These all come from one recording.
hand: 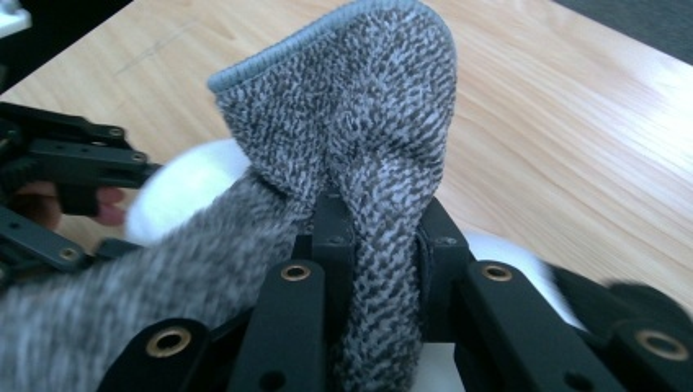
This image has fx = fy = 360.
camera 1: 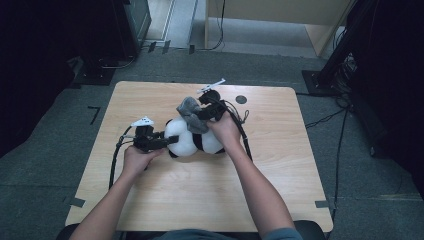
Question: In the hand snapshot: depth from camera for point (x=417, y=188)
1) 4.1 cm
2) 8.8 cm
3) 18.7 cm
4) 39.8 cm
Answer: 2) 8.8 cm

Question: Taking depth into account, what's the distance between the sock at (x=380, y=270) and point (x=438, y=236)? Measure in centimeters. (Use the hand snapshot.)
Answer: 1.5 cm

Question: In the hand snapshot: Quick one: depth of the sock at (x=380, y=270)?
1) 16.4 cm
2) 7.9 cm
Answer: 2) 7.9 cm

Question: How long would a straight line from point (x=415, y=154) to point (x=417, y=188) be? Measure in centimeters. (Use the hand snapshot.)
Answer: 0.9 cm

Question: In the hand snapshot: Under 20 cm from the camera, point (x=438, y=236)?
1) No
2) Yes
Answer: 2) Yes

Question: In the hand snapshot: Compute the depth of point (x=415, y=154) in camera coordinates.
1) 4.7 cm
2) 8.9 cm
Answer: 2) 8.9 cm

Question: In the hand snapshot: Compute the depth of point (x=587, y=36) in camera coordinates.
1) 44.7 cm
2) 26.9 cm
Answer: 2) 26.9 cm

